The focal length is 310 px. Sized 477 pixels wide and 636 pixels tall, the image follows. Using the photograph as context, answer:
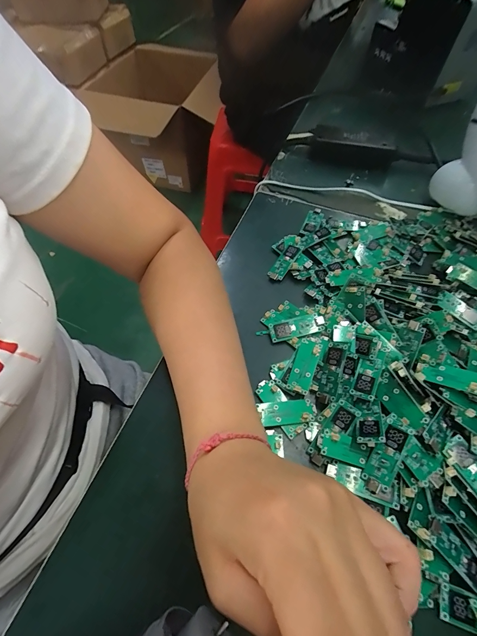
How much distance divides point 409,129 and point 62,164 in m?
0.48

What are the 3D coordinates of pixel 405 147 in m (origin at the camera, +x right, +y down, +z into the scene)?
(0.240, -0.246, 0.444)

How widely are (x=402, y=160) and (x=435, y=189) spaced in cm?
7.5

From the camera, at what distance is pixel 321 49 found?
0.72 meters

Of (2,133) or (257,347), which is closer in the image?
(2,133)

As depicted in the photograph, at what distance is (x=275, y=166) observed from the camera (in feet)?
1.46

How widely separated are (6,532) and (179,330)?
209 mm

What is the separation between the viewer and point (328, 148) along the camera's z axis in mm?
455

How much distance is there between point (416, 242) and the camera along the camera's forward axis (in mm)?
347

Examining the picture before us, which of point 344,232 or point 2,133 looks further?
point 344,232

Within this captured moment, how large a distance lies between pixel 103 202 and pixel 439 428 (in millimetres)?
288

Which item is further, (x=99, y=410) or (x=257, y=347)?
(x=99, y=410)

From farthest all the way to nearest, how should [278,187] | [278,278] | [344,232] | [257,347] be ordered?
1. [278,187]
2. [344,232]
3. [278,278]
4. [257,347]

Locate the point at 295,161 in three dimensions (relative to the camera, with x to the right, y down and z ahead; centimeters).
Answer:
(8.5, -23.1, 45.6)

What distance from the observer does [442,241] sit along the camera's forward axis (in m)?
0.36

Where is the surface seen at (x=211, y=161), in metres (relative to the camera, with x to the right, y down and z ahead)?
(-0.088, -0.515, 1.013)

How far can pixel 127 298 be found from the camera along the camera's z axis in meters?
0.49

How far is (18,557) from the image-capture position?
0.27 meters

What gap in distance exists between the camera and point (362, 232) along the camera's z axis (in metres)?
0.36

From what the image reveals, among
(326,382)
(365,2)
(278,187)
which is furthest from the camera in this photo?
(365,2)

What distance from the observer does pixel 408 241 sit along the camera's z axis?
0.35m

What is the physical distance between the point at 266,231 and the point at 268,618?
0.34 m

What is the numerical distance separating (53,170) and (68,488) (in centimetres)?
28.3
